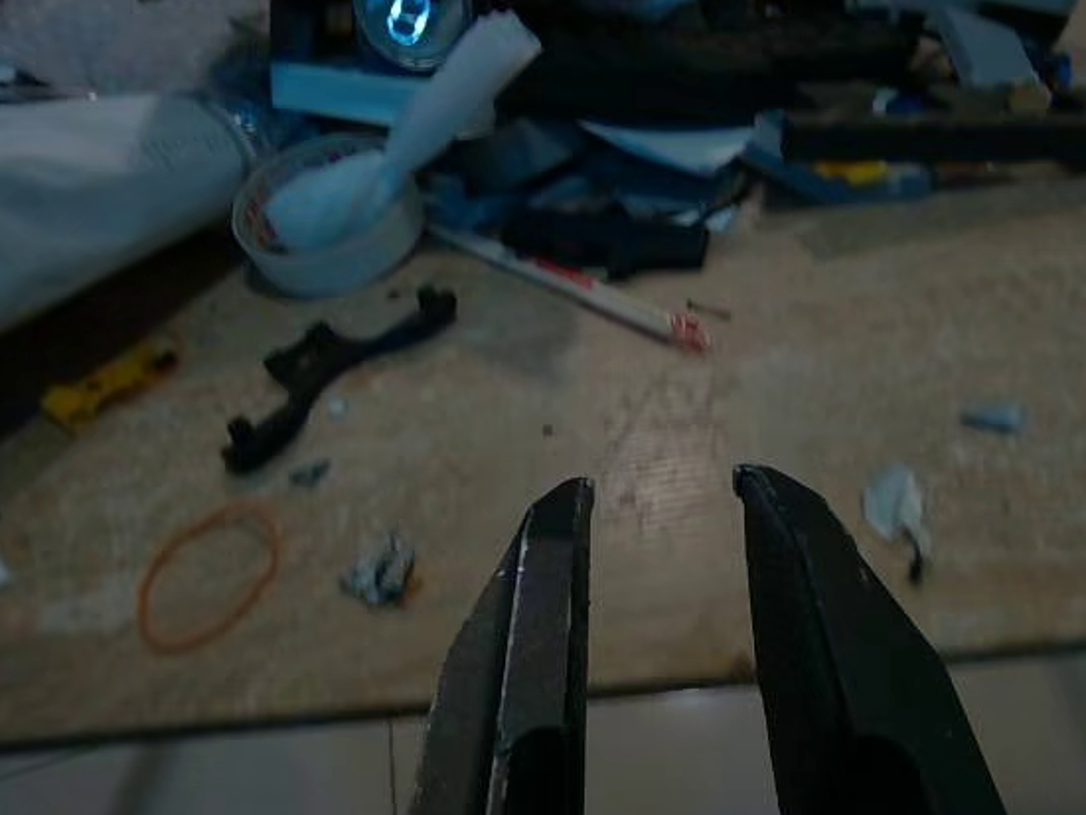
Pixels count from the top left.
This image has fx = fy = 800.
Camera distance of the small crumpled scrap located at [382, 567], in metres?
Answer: 0.232
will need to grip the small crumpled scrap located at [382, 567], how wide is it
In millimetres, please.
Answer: 20
